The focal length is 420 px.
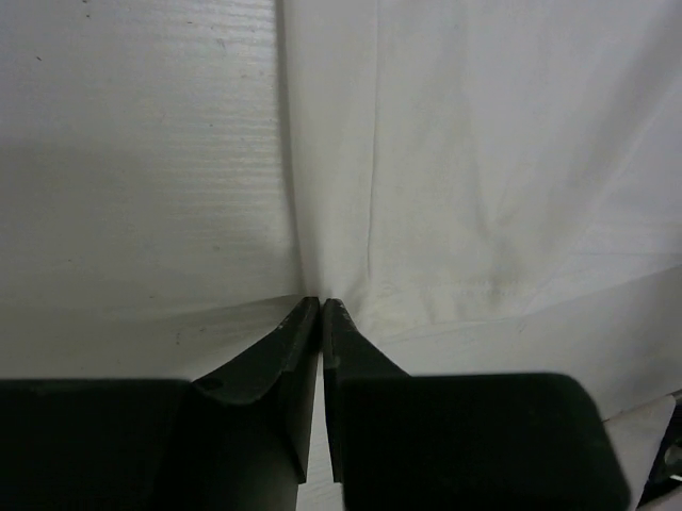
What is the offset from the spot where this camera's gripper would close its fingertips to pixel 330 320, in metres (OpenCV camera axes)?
(0.004, 0.000, -0.033)

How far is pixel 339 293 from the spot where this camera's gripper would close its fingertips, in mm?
12

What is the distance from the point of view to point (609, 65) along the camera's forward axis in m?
0.183

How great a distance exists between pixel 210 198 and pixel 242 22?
5.1 centimetres

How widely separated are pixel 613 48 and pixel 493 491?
21.8 cm

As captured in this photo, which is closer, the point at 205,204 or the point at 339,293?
the point at 205,204

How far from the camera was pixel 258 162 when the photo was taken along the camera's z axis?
0.429ft

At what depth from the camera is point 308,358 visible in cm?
11.6

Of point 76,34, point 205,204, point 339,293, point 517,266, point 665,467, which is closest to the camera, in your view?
point 76,34

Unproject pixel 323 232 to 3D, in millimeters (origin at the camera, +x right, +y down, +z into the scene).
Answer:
(-3, -10, 146)

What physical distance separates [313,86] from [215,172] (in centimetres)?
4.1

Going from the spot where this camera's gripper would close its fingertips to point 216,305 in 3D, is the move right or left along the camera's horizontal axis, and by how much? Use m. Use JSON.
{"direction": "left", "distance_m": 0.035}

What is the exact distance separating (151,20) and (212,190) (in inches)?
1.84

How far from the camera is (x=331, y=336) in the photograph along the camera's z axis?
0.340ft

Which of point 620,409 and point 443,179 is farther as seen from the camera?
point 620,409

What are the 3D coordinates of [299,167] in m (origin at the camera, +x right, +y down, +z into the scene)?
(-0.011, -0.031, 0.136)

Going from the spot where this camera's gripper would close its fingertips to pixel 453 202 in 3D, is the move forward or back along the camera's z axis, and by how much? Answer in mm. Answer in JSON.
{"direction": "forward", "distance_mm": 20}

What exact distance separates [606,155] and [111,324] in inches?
8.99

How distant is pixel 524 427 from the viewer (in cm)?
3.1

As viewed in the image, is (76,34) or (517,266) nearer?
(76,34)

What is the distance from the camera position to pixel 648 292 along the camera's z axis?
0.870 feet

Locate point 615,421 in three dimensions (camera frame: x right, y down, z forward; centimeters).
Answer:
(20.8, 11.8, 30.3)

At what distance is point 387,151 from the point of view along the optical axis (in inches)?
5.85

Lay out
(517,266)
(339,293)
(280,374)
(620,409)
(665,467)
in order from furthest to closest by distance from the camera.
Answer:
1. (665,467)
2. (620,409)
3. (517,266)
4. (339,293)
5. (280,374)

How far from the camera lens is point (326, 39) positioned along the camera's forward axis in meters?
0.127

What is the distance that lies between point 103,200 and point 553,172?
0.601 feet

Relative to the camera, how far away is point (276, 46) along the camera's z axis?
122 mm
